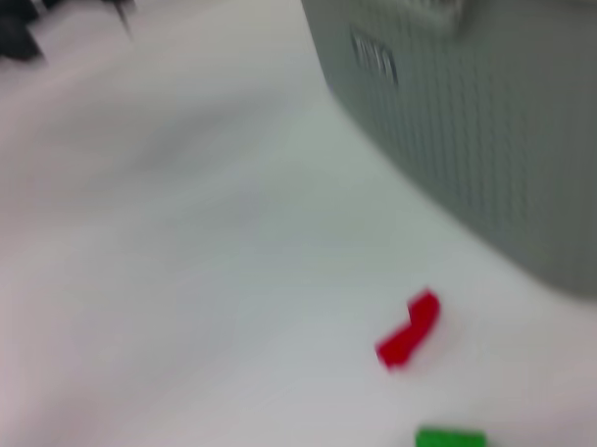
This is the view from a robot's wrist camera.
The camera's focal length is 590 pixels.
does the spot at pixel <423, 335> sit closer to the lens than the spot at pixel <234, 265> does
Options: Yes | No
=> Yes
I'd like to know how much farther the spot at pixel <67, 213> is than the red block near <410, 331> from where the camera is.
Options: 13.2 inches | 22.5 inches | 38.3 inches | 7.8 inches
=> 7.8 inches
How much distance lies between the red block near <410, 331> and the spot at pixel <67, 213>, point to point?
Options: 27.1 inches | 13.2 inches
=> 13.2 inches
How far back from the lens is the spot at pixel <530, 240>?
Options: 1.4 inches | 12.2 inches | 2.9 inches | 5.9 inches
=> 12.2 inches
i need the depth for the spot at pixel <102, 75>
Options: 14.1 inches | 7.2 inches | 27.9 inches | 3.6 inches
=> 27.9 inches
Depth reading at the spot at pixel <563, 146>?
Options: 9.6 inches | 3.9 inches | 6.1 inches
=> 9.6 inches
